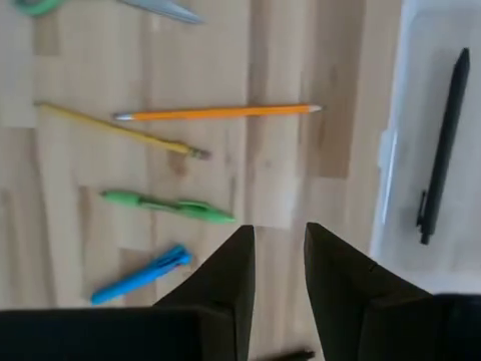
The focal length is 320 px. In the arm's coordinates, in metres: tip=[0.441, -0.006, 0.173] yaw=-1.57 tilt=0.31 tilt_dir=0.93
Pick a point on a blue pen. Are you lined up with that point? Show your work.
Blue pen: pixel (176, 257)
Going straight down, the gripper lands at: (309, 168)
Offset right in the picture ≈ -0.123 m
Offset up in the picture ≈ -0.091 m
Picture right, in the arm's axes = (cos(yaw), sin(yaw)) = (cos(-1.57), sin(-1.57)) = (0.001, -1.000)
Picture up, in the arm's axes = (-sin(yaw), cos(yaw)) = (1.000, 0.001)
Move = offset right × picture right + offset up × picture up = -0.123 × (0.001, -1.000) + (-0.091) × (1.000, 0.001) = (-0.091, 0.123) m
Target = tip + move = (0.441, -0.006) + (-0.091, 0.123) = (0.350, 0.117) m
Distance to move = √((-0.091)² + 0.123²) = 0.153 m
Lined up (within 0.02 m)? 0.153 ≥ 0.02, so no
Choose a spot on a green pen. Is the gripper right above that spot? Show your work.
Green pen: pixel (190, 209)
Going straight down, the gripper lands at: (309, 168)
Offset right in the picture ≈ -0.107 m
Offset up in the picture ≈ -0.041 m
Picture right, in the arm's axes = (cos(yaw), sin(yaw)) = (cos(-1.57), sin(-1.57)) = (0.001, -1.000)
Picture up, in the arm's axes = (-sin(yaw), cos(yaw)) = (1.000, 0.001)
Move = offset right × picture right + offset up × picture up = -0.107 × (0.001, -1.000) + (-0.041) × (1.000, 0.001) = (-0.041, 0.107) m
Target = tip + move = (0.441, -0.006) + (-0.041, 0.107) = (0.400, 0.101) m
Distance to move = √((-0.041)² + 0.107²) = 0.115 m
Lined up (within 0.02 m)? 0.115 ≥ 0.02, so no
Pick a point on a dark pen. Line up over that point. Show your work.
Dark pen: pixel (431, 199)
Going straight down, the gripper lands at: (309, 168)
Offset right in the picture ≈ 0.094 m
Offset up in the picture ≈ -0.018 m
Picture right, in the arm's axes = (cos(yaw), sin(yaw)) = (cos(-1.57), sin(-1.57)) = (0.001, -1.000)
Picture up, in the arm's axes = (-sin(yaw), cos(yaw)) = (1.000, 0.001)
Move = offset right × picture right + offset up × picture up = 0.094 × (0.001, -1.000) + (-0.018) × (1.000, 0.001) = (-0.018, -0.094) m
Target = tip + move = (0.441, -0.006) + (-0.018, -0.094) = (0.423, -0.100) m
Distance to move = √((-0.018)² + (-0.094)²) = 0.096 m
Lined up to begin with (within 0.02 m)? 0.096 ≥ 0.02, so no
